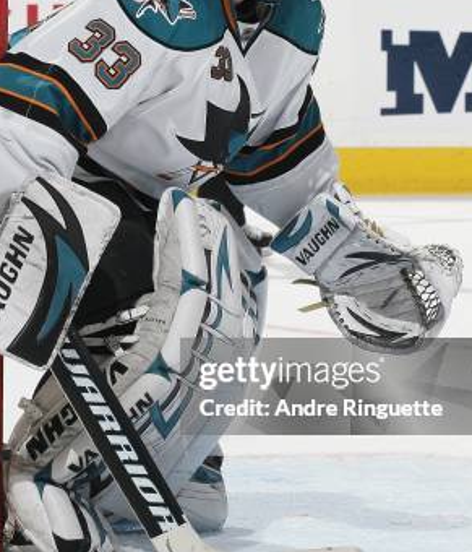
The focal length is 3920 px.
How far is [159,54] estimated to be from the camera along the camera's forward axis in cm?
496

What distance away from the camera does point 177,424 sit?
16.9ft

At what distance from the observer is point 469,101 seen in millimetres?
14300

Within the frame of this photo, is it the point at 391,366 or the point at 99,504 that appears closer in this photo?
the point at 99,504

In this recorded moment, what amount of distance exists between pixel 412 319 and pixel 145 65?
0.90 meters

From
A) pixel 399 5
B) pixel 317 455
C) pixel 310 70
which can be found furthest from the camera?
pixel 399 5

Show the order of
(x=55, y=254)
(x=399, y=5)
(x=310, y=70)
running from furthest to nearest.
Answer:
(x=399, y=5), (x=310, y=70), (x=55, y=254)

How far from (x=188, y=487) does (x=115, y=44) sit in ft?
2.89

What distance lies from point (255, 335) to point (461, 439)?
1522mm

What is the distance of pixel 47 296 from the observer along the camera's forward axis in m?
4.65

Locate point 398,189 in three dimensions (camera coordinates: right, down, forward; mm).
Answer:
(592, -317, 14323)

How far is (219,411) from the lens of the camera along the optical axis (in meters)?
5.20

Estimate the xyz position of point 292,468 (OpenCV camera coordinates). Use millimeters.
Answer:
(93, 315, 6430)

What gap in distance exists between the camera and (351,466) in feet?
21.2

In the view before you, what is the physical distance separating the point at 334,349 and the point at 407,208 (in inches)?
191

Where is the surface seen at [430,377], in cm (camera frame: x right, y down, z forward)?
(40, 21, 799)

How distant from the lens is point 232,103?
5.18 m

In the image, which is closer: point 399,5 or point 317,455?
point 317,455

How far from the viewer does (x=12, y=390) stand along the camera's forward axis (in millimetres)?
7485

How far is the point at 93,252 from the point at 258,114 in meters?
0.76

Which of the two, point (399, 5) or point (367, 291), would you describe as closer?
point (367, 291)

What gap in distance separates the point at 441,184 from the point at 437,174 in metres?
0.04

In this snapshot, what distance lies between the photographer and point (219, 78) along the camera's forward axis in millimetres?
5118
